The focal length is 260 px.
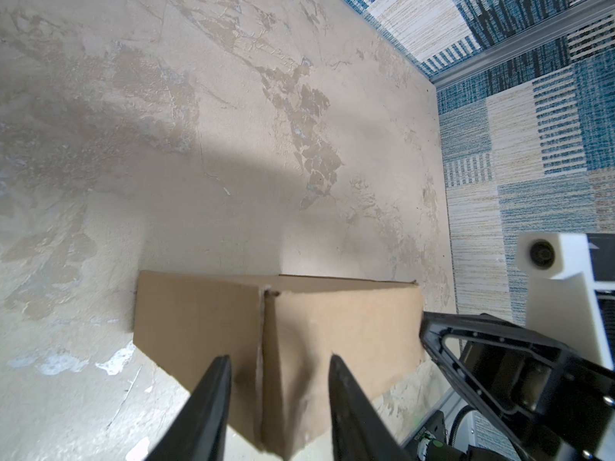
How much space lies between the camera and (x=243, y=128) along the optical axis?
279 millimetres

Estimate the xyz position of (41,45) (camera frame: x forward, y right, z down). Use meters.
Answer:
(0.159, -0.190, -0.124)

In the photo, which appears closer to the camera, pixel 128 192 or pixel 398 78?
pixel 128 192

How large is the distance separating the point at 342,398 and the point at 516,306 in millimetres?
780

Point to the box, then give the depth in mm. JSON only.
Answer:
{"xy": [343, 319], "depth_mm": 124}

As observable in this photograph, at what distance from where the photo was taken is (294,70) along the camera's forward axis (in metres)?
0.345

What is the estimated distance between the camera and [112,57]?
190 mm

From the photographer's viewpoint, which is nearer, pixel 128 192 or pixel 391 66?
pixel 128 192

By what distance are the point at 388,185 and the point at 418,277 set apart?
0.198 metres

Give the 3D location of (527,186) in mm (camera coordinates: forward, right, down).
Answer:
(663, 505, -97)

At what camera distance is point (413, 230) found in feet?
1.873

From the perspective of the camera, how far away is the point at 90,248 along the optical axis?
17.4 cm

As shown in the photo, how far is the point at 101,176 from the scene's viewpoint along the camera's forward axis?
18.1 cm

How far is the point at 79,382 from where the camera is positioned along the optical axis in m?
0.166

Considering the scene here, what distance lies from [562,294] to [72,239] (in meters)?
0.356

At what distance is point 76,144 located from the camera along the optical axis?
171 mm

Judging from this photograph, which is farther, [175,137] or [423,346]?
[175,137]

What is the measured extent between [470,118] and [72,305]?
34.96 inches
